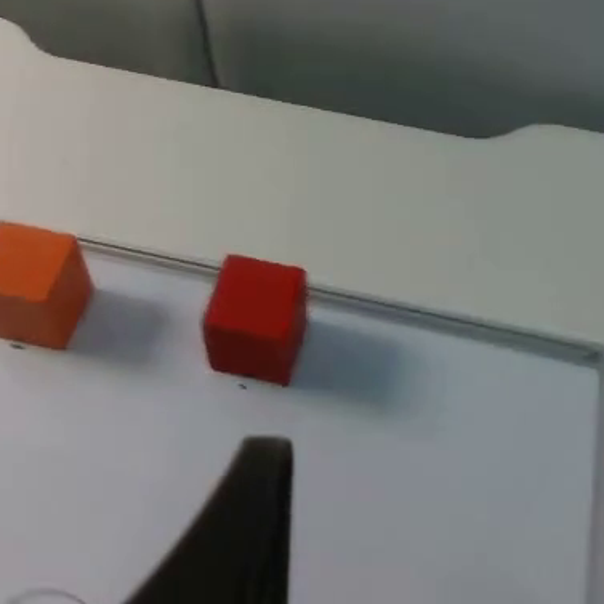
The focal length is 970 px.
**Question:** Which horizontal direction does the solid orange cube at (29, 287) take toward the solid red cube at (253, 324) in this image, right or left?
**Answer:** right

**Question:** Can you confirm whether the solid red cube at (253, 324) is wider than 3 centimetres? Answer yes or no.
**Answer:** yes

